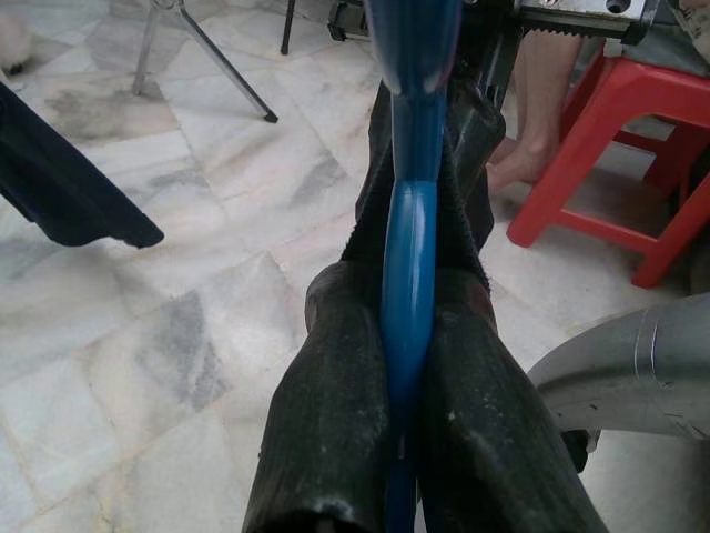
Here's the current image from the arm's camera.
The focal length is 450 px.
Ranking pixel column 405, row 177 and pixel column 624, row 261 by distance from the camera, which comes out farther?
Answer:
It would be pixel column 624, row 261.
At what distance from the camera does pixel column 647, row 232 appear? A rough figure will do.
Answer:
The camera is 102 centimetres from pixel column 647, row 232.
Which is farther out, pixel column 242, row 347 or pixel column 326, row 87?
Answer:
The more distant is pixel column 326, row 87.
distance from camera to pixel column 181, row 479? A rough figure will do.
Answer:
Looks like 75 centimetres.
Report the depth value at pixel column 128, row 469. A rough figure will do.
Answer:
Pixel column 128, row 469 sits about 76 centimetres away.
How far off is pixel column 242, row 347 from pixel column 405, row 177? A rough figure will do.
Answer:
It comes to 85 centimetres.
